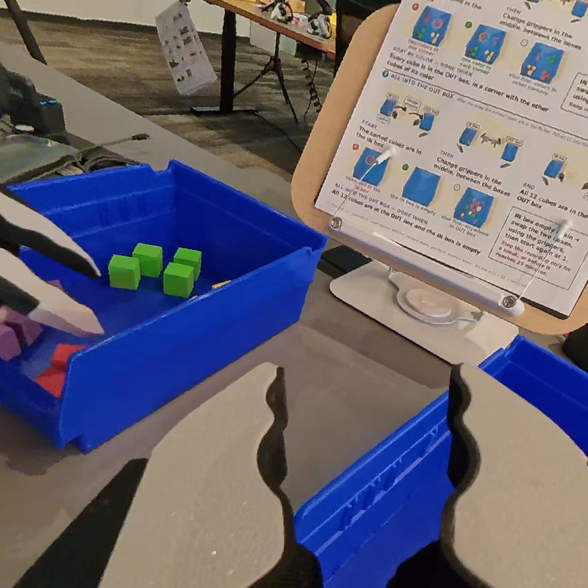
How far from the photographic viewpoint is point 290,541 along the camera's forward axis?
0.070 metres

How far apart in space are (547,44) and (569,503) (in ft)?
1.726

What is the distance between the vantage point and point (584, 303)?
424 millimetres

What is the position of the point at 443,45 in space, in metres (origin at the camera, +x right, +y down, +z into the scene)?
(0.153, -0.233, 0.520)

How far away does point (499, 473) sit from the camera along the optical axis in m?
0.079

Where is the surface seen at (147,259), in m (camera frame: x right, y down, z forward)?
(-0.151, -0.026, 0.567)

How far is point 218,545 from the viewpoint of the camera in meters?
0.070

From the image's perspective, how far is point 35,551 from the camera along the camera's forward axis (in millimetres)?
295

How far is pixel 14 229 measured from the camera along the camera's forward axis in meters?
0.383

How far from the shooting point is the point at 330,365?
1.618 ft

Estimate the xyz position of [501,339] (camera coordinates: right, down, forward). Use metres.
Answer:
(0.267, 0.060, 0.583)

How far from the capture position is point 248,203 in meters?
0.551

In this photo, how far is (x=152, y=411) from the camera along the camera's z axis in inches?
15.83
